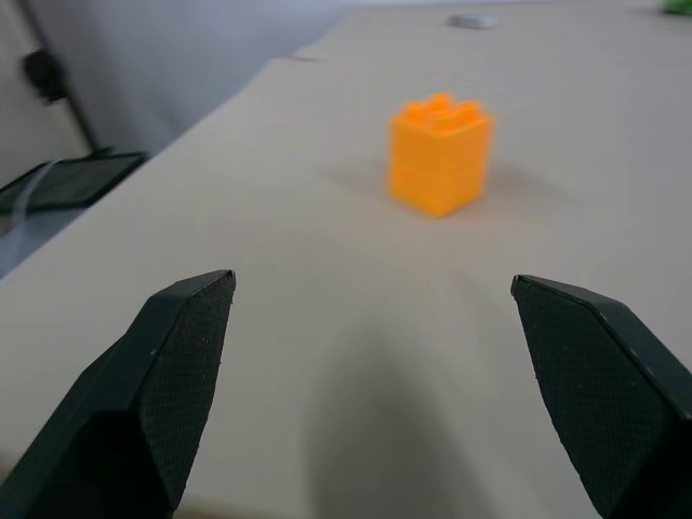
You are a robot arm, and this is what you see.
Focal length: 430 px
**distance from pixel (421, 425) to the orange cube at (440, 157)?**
11.6 centimetres

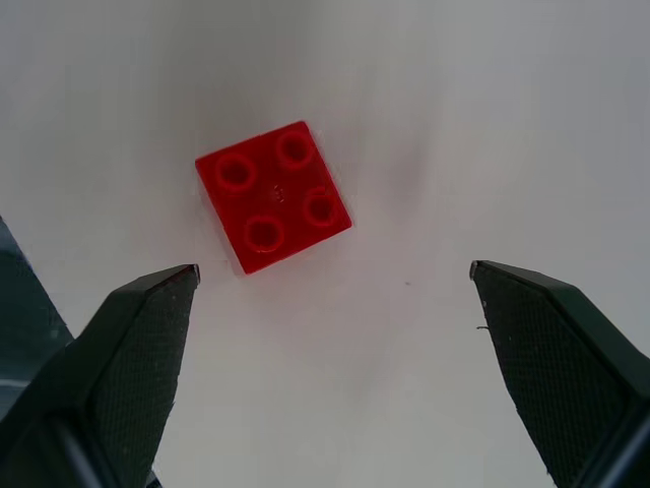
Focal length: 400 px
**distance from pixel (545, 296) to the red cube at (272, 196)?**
7.2 centimetres

